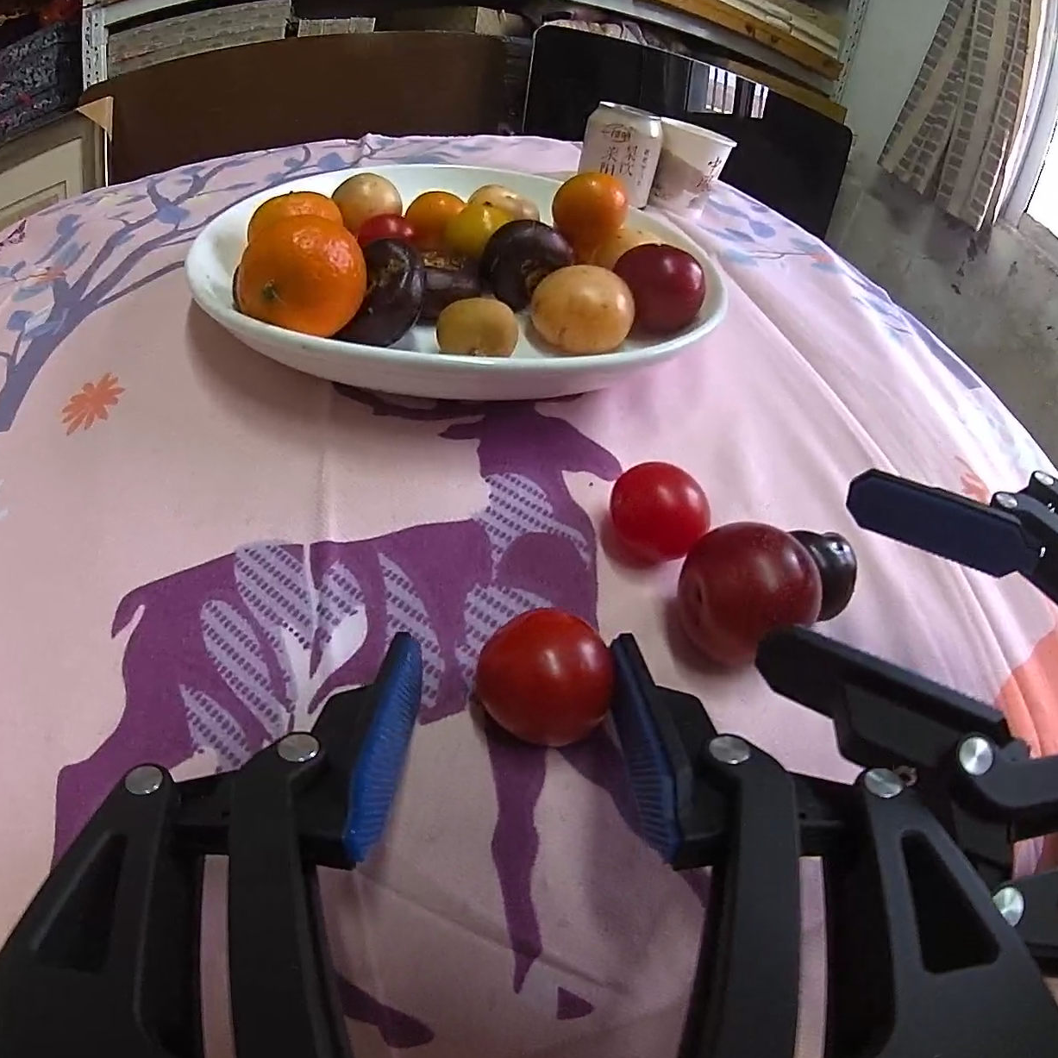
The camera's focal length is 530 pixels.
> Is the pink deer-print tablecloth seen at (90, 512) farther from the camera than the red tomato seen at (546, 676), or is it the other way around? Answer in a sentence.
From the camera's viewpoint, the farther of the pink deer-print tablecloth seen at (90, 512) and the red tomato seen at (546, 676) is the pink deer-print tablecloth.
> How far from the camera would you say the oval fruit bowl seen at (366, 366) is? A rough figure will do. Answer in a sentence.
Measured from the camera, the oval fruit bowl seen at (366, 366) is 0.14 m away.
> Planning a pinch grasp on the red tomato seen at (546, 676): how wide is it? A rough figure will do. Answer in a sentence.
The span of the red tomato seen at (546, 676) from edge to edge is 0.03 m.
